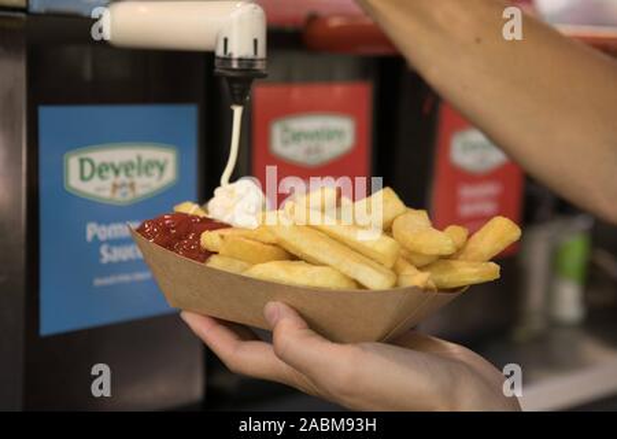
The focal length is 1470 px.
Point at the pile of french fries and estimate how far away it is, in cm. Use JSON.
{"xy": [355, 251], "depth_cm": 67.7}
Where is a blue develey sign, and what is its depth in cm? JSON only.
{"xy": [104, 203], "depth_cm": 87.6}
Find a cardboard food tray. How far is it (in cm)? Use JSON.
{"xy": [307, 302], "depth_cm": 67.4}
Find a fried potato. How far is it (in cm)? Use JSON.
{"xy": [332, 255], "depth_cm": 66.8}
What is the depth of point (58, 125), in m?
0.842
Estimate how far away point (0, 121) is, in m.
0.814
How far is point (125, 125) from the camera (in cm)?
88.2
